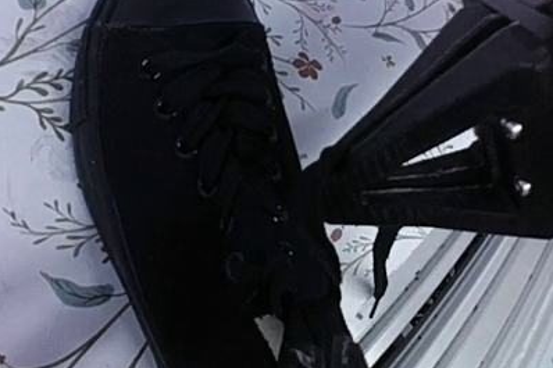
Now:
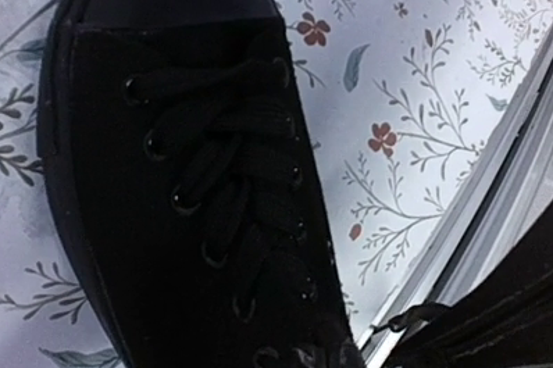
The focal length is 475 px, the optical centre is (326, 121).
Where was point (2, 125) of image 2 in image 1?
[47, 93]
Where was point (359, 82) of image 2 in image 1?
[345, 112]
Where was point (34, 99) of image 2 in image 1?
[73, 78]
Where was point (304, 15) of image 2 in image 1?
[300, 54]
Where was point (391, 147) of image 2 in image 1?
hidden
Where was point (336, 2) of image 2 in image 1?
[329, 48]
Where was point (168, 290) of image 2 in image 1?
[157, 208]
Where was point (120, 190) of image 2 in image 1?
[132, 129]
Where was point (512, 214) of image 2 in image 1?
[499, 252]
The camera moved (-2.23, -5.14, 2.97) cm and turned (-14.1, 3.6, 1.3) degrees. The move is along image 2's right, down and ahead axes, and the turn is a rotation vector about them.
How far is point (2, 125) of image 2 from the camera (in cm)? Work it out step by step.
Match in image 1: (47, 93)
Lens distortion: too large to triangulate
Depth ≈ 12.9 cm
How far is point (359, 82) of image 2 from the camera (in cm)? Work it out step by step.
Match in image 1: (345, 112)
Lens distortion: small
Without the rotation = (345, 112) rotated by (14.1, -3.6, -1.3) degrees = (314, -8)
Parallax in y = -8 - 82 = -90 px
Pixels from centre = -8 - 121 = -129 px
Depth = (focal length · move down - pixels from centre · move ahead) / parallax = (475 · (-5.14) - (-129) · 2.97) / (-90) = (-2441.5 - (-383.13)) / (-90) = -2058.37 / (-90) = 22.9 cm
